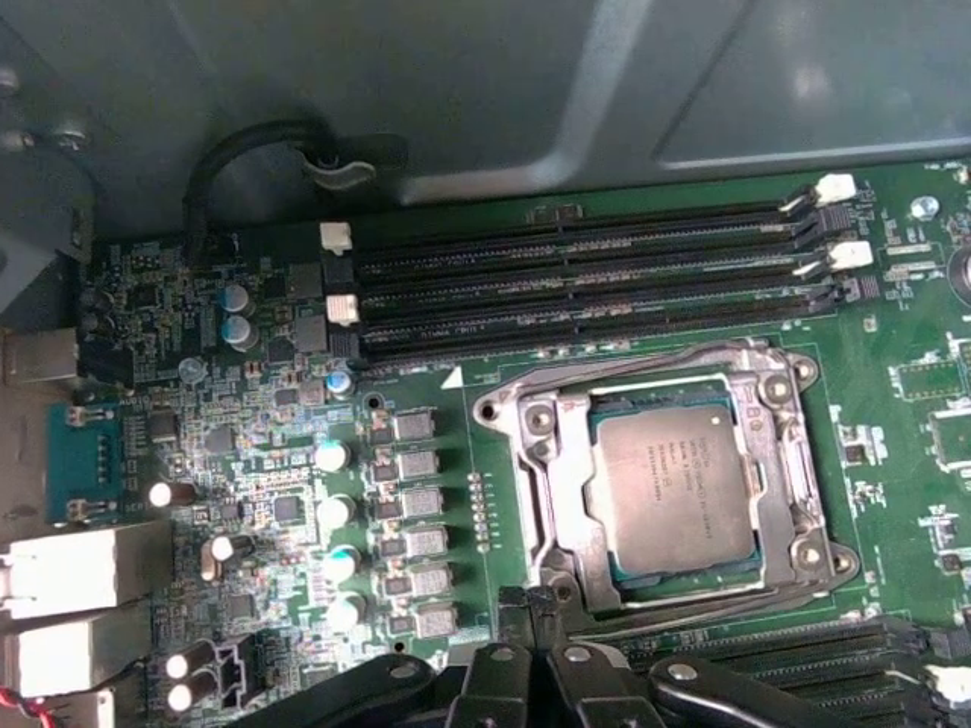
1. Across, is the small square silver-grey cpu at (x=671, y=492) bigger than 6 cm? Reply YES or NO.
NO
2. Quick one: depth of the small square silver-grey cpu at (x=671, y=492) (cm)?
16.3
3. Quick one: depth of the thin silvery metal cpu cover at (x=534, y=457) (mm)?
165
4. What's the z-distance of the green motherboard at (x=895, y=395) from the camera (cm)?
17.9
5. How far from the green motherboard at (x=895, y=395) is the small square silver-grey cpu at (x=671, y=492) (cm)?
7.9
